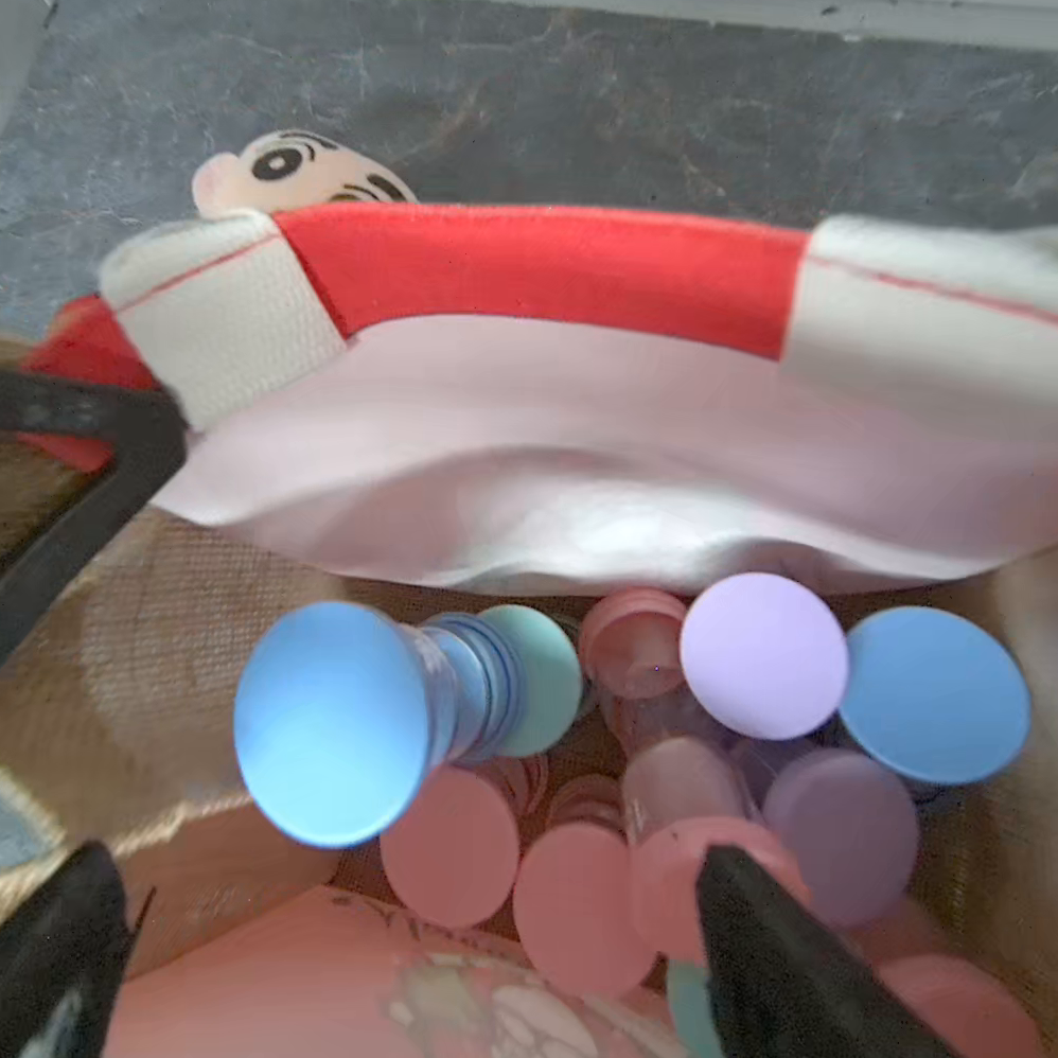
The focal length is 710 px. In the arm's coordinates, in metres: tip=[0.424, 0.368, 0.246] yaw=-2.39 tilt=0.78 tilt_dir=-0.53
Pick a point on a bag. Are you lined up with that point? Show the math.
Bag: pixel (658, 354)
Spot straight below the gripper: (576, 747)
Error right in the image ≈ 0.036 m
Error up in the image ≈ 0.079 m
Image right, in the arm's axes = (cos(yaw), sin(yaw)) = (cos(-2.39), sin(-2.39)) = (-0.731, -0.683)
Image up, in the arm's axes = (-sin(yaw), cos(yaw)) = (0.683, -0.731)
Move = error right × image right + error up × image up = 0.036 × (-0.731, -0.683) + 0.079 × (0.683, -0.731) = (0.028, -0.082) m
Target = tip + move = (0.424, 0.368) + (0.028, -0.082) = (0.452, 0.286) m
Distance to move = √(0.028² + (-0.082)²) = 0.087 m
Lined up (within 0.02 m)? 0.087 ≥ 0.02, so no
